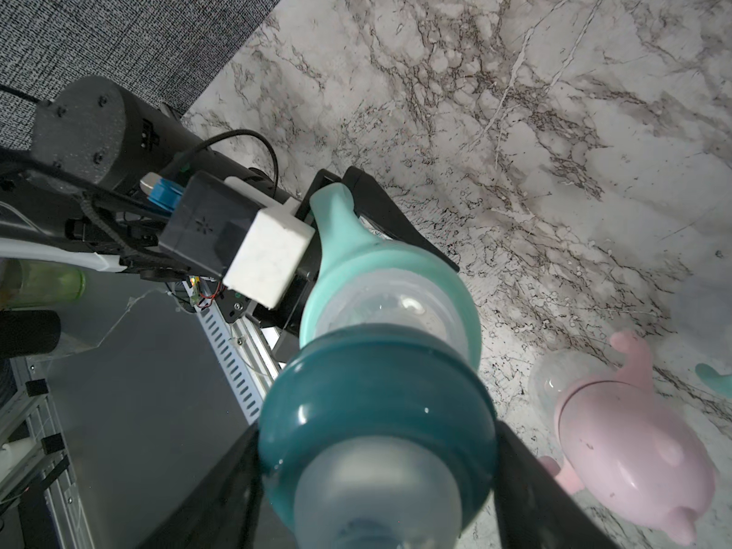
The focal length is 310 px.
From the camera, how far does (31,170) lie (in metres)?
0.181

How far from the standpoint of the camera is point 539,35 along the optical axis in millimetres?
361

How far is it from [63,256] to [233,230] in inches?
8.53

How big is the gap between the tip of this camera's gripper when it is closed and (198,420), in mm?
497

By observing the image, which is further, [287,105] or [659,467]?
[287,105]

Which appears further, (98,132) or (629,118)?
(629,118)

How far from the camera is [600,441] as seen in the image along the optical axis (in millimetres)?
170

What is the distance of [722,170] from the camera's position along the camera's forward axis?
29.1 cm

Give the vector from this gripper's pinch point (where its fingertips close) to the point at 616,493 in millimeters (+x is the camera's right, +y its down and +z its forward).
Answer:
(130, 61, 65)

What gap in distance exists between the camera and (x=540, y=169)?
0.349 m

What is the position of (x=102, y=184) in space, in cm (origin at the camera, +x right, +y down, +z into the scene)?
(-14.8, -4.7, 17.8)

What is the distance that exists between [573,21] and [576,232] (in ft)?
0.783

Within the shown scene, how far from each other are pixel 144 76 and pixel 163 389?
0.499m

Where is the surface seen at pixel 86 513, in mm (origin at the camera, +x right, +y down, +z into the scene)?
(-473, 379, 553)

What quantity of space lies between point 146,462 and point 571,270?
2.210 feet

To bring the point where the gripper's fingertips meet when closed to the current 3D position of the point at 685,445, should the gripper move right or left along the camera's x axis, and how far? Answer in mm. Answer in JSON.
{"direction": "right", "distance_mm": 162}

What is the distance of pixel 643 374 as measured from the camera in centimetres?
21.1

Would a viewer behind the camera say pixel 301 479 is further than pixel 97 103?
No

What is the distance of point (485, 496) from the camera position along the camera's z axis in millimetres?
66

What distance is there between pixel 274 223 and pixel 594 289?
34.8cm

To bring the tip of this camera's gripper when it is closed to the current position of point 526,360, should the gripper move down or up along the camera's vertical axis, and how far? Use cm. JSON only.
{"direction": "down", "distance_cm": 4.1}

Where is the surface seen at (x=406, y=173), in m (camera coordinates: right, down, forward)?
(0.055, -0.127, 0.405)

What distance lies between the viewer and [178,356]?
0.514 m

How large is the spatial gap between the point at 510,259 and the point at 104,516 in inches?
29.27

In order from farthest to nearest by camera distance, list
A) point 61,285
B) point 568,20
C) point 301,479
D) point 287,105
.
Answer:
point 61,285
point 287,105
point 568,20
point 301,479

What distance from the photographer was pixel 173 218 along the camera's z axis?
0.122 meters

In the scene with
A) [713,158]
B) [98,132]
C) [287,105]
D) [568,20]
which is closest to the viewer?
[98,132]
